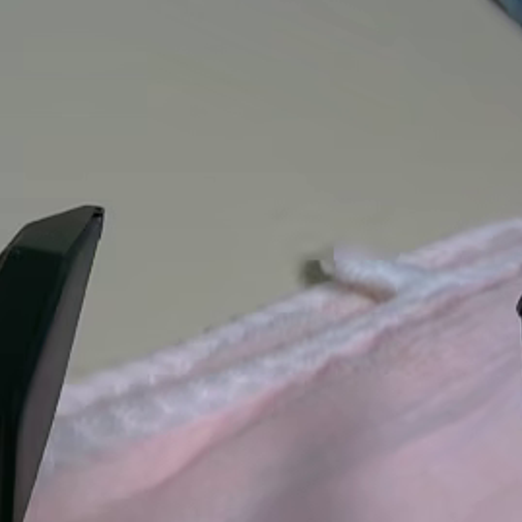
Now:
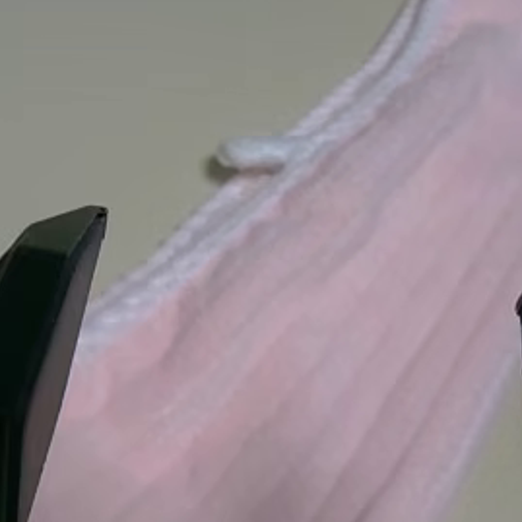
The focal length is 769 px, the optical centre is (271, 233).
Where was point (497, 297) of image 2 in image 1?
out of view
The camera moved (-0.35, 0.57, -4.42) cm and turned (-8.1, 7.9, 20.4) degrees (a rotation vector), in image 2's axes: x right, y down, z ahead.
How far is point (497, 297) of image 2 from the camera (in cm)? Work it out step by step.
Same point in image 1: out of view, so can't triangulate
Estimated depth ~ 28.3 cm
